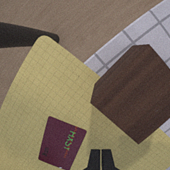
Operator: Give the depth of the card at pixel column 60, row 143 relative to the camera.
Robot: Approx. 19.3 centimetres.
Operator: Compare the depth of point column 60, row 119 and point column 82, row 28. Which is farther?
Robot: Point column 82, row 28.
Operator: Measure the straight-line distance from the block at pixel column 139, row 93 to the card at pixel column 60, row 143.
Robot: Approx. 13.9 centimetres.
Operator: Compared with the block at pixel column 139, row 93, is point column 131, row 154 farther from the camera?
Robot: Yes.
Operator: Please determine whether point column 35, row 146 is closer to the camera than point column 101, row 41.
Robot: Yes.
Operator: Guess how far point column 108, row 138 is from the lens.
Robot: Approx. 18.3 centimetres.
